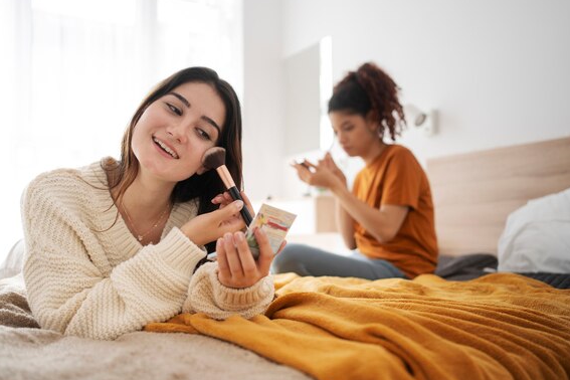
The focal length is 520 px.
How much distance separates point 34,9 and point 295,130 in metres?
1.75

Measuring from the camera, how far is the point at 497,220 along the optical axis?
203 centimetres

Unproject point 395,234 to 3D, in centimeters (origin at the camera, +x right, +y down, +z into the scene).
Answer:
(37, 15, 174)

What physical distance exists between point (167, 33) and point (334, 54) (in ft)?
3.67

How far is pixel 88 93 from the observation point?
315 cm

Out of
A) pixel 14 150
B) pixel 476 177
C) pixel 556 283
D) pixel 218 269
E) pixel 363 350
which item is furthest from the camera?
pixel 14 150

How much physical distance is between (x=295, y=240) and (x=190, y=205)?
1962 millimetres

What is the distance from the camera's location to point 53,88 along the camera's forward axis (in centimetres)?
304

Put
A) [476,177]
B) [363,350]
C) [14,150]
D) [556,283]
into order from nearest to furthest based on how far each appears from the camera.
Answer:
1. [363,350]
2. [556,283]
3. [476,177]
4. [14,150]

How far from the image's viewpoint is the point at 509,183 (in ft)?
6.51

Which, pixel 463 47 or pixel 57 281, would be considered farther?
pixel 463 47

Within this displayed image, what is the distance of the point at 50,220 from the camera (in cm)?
91

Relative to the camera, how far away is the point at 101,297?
0.81 metres

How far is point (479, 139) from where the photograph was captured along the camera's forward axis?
2209mm

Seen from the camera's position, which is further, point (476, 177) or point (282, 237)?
point (476, 177)

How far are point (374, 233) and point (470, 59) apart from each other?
1041 mm

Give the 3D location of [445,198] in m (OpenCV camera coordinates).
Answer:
(0.70, 0.04, 2.28)

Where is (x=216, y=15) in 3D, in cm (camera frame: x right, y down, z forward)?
(-47, -120, 362)

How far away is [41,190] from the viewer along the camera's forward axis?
939 mm

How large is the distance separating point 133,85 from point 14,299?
2.48 metres

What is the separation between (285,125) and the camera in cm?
381

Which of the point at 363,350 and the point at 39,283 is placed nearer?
the point at 363,350

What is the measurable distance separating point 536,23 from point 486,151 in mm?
514
